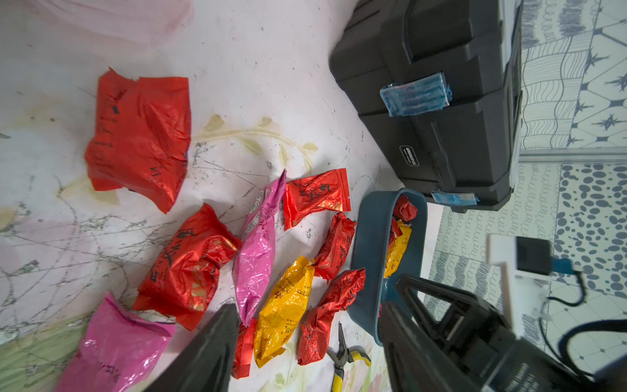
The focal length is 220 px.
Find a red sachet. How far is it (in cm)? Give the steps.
Location: (139, 136)
Opposite edges: (130, 190), (151, 77)
Span in pixels = √((151 - 130)² + (190 - 77)²) = 115 px
Actual span ≈ 7.8 cm
Depth = focal length · actual span / span in pixels = 220 · 7.8 / 115 = 14.9 cm
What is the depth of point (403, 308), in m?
0.417
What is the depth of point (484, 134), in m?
0.286
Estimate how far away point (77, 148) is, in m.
0.151
